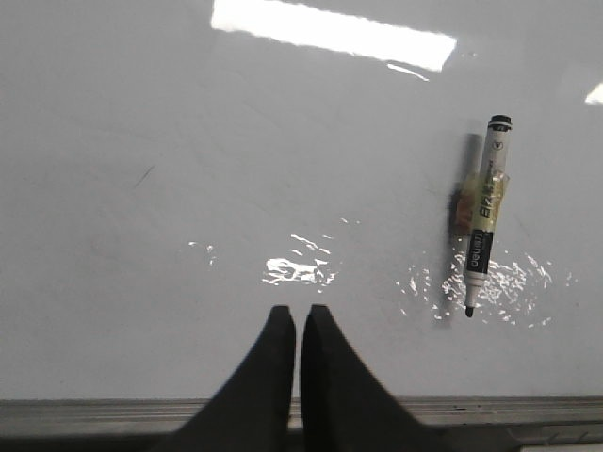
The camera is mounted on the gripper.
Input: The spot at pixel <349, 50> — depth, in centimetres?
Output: ~31 centimetres
